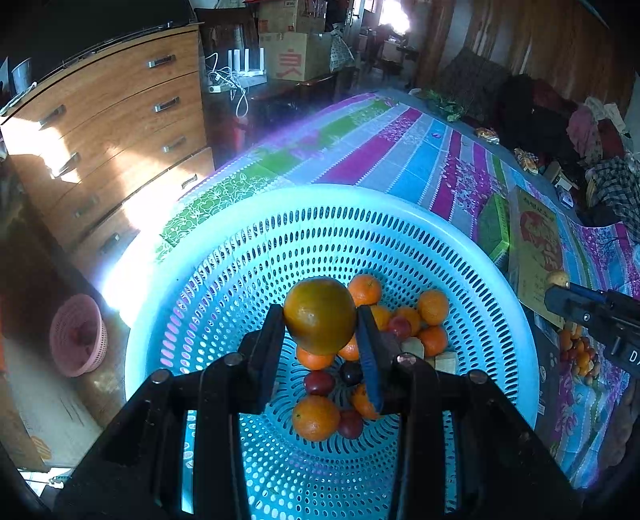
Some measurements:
The spot at [396, 355] or the spot at [280, 291]: which one is nearer the camera? Answer in a sentence.
Answer: Between the spot at [280, 291] and the spot at [396, 355], the nearer to the camera turns out to be the spot at [396, 355].
What's the depth to the spot at [295, 445]? Answer in a sentence.
Answer: The scene depth at the spot at [295, 445] is 180 millimeters.
Tell me the distance from the camera to the spot at [248, 72]. Answer in a sentence.
Answer: The spot at [248, 72] appears at a camera distance of 990 millimeters.
From the camera's point of view, which is nearer: the spot at [513, 256] or the spot at [396, 407]? Answer in a sentence.
Answer: Of the spot at [513, 256] and the spot at [396, 407], the camera is closer to the spot at [396, 407].
Need depth of the spot at [273, 237] from the camera. Answer in a sentence.
Answer: The distance from the camera to the spot at [273, 237] is 237 millimeters.
